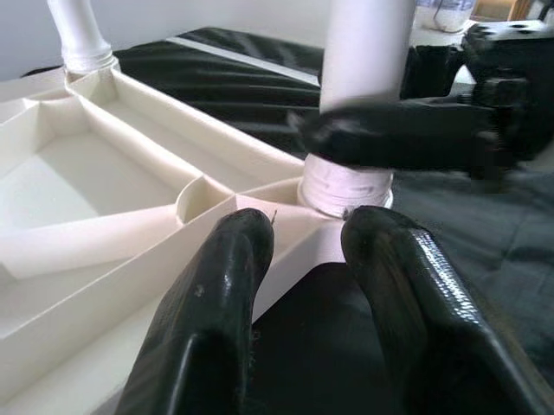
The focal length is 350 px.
Operator: Any idea how far the socket at x=345, y=186 is from pixel x=454, y=210 (inches)? Round it.
Robot: 5
Operator: Is it the case that pixel x=7, y=382 is closer to the camera than pixel x=486, y=260?
Robot: yes
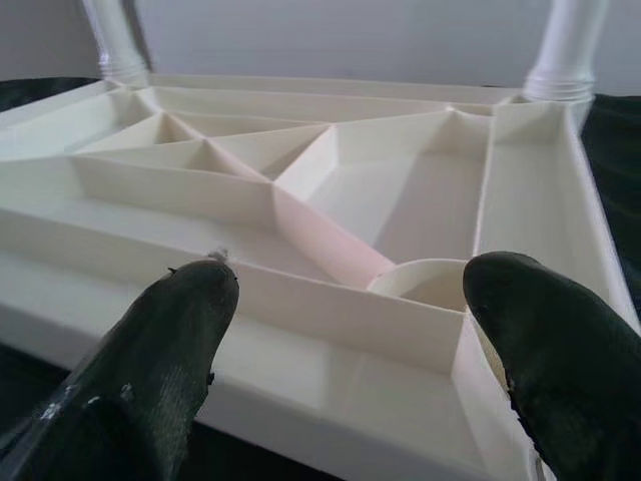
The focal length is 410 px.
Operator: Any idea how far pixel x=339, y=127 is from pixel x=538, y=442 (inches)? Round it.
Robot: 9
Operator: Is it the case that pixel x=115, y=87 is closer to the camera than pixel x=333, y=200?
Robot: no
